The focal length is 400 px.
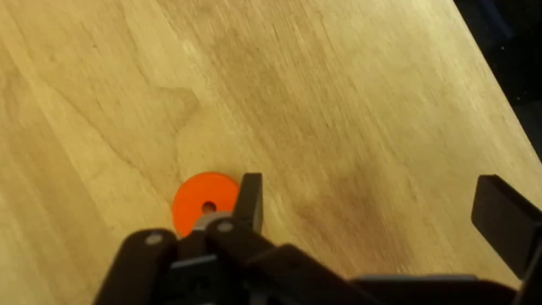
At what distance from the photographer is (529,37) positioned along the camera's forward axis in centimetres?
43.9

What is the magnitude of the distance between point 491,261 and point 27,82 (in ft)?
0.862

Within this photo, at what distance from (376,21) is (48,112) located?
0.583ft

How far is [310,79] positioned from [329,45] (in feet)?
0.071

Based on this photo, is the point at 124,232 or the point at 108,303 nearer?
the point at 108,303

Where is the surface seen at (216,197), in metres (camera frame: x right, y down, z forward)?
(-0.027, 0.022, 0.200)

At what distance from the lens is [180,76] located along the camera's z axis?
210 millimetres

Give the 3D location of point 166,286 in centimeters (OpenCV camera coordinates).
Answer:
(-2.6, 3.4, 10.5)

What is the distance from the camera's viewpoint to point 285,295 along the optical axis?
0.276 feet

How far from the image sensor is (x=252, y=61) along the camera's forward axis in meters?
0.212

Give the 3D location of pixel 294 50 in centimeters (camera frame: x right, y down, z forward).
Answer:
(1.3, -5.5, 21.3)

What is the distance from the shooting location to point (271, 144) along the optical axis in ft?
0.695

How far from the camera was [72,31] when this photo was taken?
20.8 centimetres

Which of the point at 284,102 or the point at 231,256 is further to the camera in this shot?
the point at 284,102

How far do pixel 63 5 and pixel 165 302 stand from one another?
0.560 feet

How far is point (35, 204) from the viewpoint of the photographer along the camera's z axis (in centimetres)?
20.5

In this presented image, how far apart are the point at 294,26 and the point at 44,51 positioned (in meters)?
0.128

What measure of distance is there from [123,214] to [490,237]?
16.7 centimetres

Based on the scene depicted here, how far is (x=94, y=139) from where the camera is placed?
0.207 m

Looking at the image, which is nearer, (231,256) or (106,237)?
(231,256)

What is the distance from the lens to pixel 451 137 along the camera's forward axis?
0.217m
